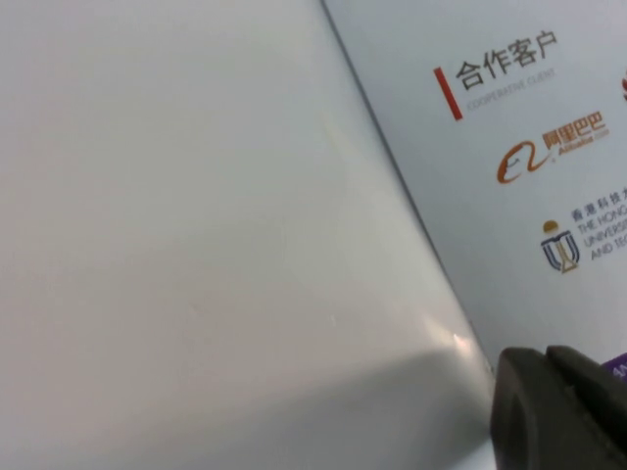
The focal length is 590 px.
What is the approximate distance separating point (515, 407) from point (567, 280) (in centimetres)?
5.9

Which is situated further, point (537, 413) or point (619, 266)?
point (619, 266)

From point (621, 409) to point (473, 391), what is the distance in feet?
0.172

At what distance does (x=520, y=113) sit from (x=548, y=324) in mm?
54

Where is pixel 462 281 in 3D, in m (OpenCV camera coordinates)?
(0.037, 0.009, 0.141)

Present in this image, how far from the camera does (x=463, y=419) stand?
13.5 cm

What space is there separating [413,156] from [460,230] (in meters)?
0.021

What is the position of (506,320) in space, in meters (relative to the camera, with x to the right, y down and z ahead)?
(0.047, 0.019, 0.142)

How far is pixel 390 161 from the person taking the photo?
144 mm

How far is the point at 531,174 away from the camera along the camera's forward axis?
5.90 inches

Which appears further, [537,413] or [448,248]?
[448,248]

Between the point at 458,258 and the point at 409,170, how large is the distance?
2.4cm

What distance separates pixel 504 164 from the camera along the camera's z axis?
14.9 centimetres

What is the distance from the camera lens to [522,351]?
108 millimetres

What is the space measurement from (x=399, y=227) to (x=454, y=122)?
0.032 m

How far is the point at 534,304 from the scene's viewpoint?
0.144 m

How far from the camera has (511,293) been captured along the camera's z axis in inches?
5.64

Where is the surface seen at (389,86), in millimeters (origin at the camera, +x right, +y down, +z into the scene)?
(20, -39, 148)

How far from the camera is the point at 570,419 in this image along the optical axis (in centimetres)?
8.3

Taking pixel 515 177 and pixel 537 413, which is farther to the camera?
pixel 515 177

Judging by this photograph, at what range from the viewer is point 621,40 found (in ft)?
0.537
